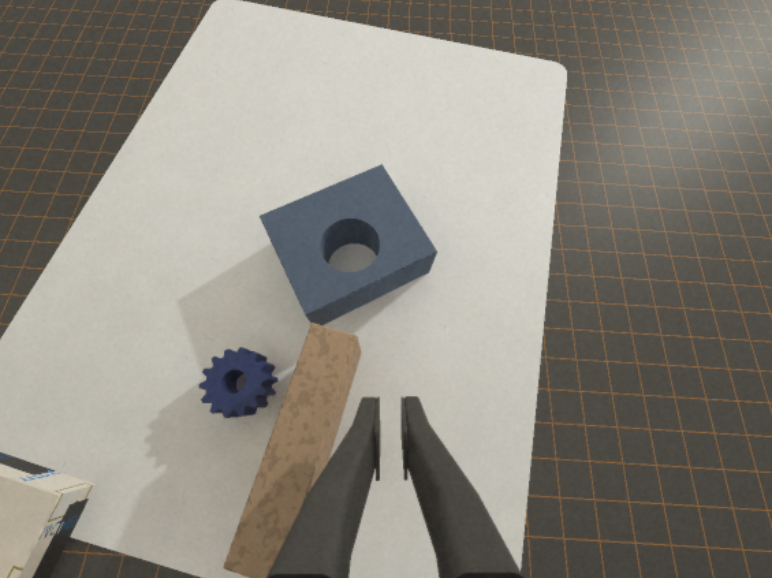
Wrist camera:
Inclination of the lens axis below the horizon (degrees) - 71 deg
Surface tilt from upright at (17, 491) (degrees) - 90 deg
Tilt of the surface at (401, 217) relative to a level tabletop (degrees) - 0 deg
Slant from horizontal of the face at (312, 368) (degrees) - 0 deg
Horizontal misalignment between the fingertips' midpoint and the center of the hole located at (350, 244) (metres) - 0.102 metres
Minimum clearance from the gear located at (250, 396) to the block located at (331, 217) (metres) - 0.035 metres
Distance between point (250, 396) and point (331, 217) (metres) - 0.117 metres
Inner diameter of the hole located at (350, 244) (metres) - 0.037 metres
